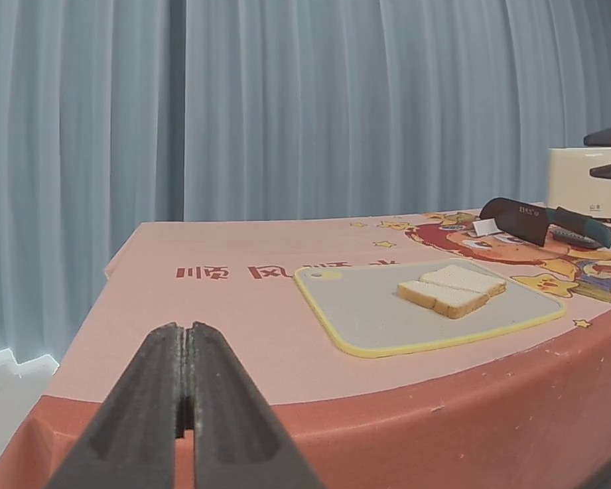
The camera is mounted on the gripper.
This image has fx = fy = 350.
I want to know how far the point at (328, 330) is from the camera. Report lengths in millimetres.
320 millimetres

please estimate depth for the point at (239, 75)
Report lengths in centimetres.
113.1 centimetres

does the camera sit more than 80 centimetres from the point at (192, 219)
Yes

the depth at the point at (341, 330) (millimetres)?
320 millimetres

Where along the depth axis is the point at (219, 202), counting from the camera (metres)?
1.229 metres

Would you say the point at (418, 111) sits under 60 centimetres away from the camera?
No

